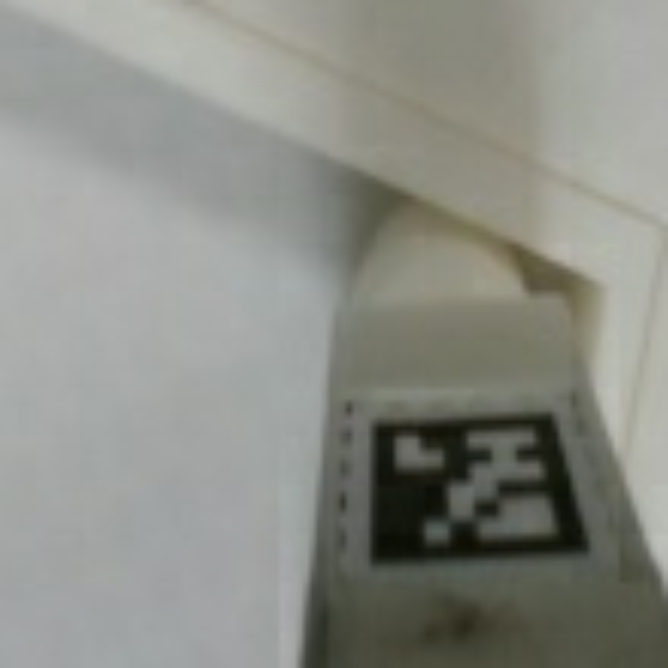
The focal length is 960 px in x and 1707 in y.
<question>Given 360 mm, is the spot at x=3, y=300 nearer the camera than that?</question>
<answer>yes</answer>
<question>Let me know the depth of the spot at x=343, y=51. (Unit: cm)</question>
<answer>about 13.1 cm</answer>
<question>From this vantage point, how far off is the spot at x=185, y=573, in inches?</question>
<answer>about 6.7 in</answer>
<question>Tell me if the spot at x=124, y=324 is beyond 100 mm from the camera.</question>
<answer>yes</answer>
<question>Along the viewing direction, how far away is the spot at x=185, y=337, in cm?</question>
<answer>about 16.5 cm</answer>
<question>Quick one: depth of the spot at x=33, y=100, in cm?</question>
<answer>about 16.1 cm</answer>
